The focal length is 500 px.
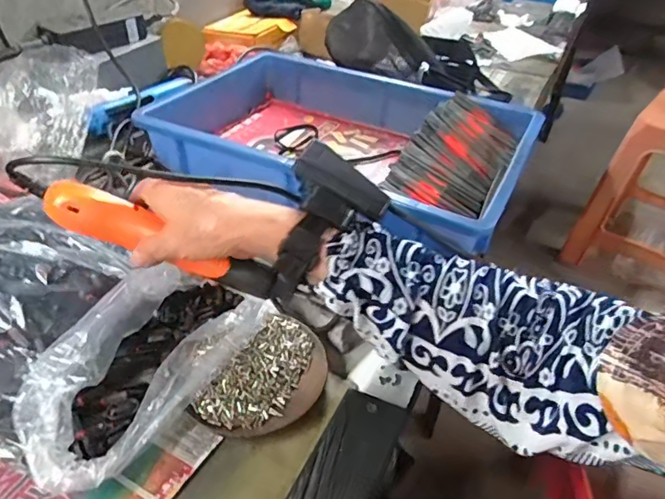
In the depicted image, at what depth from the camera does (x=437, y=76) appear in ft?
2.745

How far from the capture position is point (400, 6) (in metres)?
1.133

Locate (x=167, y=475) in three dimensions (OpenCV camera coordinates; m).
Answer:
(-0.112, 0.153, 0.339)

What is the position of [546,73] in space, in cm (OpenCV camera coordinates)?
(42.9, -35.3, 100.5)

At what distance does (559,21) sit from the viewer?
1205 mm

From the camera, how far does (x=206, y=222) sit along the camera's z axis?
34.0 cm

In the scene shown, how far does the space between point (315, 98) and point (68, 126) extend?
1.232 ft

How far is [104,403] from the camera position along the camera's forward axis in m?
0.371

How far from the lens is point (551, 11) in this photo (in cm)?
133.9

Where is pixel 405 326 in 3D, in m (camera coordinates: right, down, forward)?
(0.049, 0.052, 0.336)

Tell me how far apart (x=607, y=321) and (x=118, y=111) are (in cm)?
60.6

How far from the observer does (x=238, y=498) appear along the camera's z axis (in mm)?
332

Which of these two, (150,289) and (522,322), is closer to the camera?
(522,322)

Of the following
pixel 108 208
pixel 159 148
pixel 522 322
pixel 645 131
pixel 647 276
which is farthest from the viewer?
pixel 647 276

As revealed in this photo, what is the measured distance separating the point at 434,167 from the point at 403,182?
4.5 centimetres

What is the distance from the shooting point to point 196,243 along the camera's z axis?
1.135ft

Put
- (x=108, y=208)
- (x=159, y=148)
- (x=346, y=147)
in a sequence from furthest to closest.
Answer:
(x=346, y=147) → (x=159, y=148) → (x=108, y=208)

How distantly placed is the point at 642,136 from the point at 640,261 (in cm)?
40.7

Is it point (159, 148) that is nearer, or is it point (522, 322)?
point (522, 322)

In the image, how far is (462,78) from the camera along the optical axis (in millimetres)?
909

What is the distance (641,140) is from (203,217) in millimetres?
1297

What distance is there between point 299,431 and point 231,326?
0.100m

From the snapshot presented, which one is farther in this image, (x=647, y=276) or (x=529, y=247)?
(x=529, y=247)
